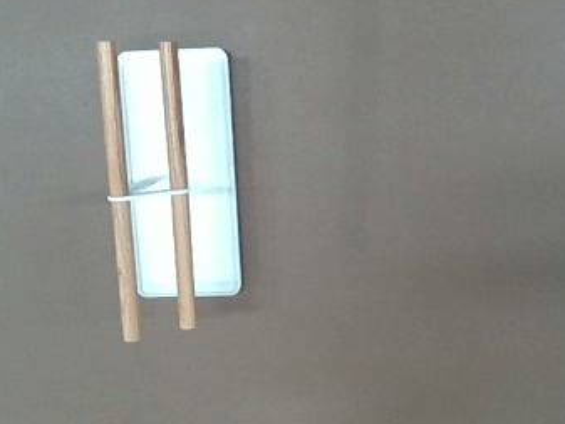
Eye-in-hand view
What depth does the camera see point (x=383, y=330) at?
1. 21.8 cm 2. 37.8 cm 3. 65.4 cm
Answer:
3
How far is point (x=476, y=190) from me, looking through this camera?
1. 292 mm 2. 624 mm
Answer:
2
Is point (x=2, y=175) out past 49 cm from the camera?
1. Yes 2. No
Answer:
1
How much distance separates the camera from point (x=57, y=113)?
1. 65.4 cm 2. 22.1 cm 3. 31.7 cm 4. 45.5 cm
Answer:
1
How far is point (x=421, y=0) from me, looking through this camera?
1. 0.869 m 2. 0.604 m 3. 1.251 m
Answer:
2
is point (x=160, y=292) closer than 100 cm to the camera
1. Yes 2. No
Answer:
1
